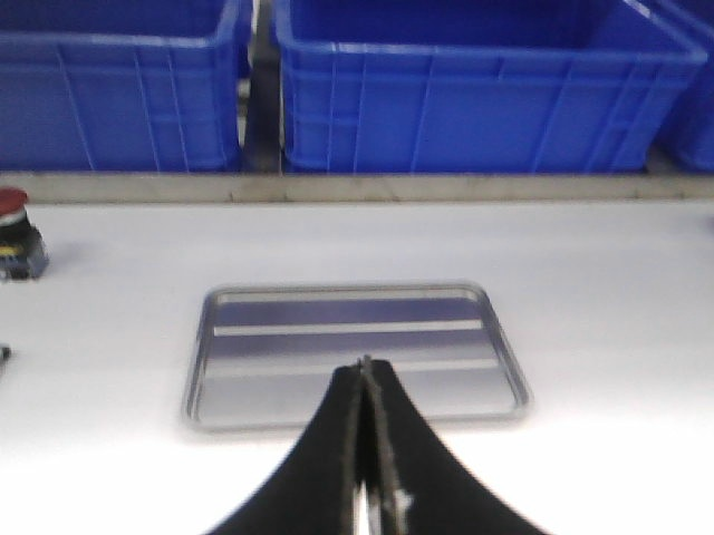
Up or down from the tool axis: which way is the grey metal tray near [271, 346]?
Down.
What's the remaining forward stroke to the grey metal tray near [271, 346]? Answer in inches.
About 10.5 inches.
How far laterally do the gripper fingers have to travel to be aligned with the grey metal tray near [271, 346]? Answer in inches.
Left 2.6 inches.
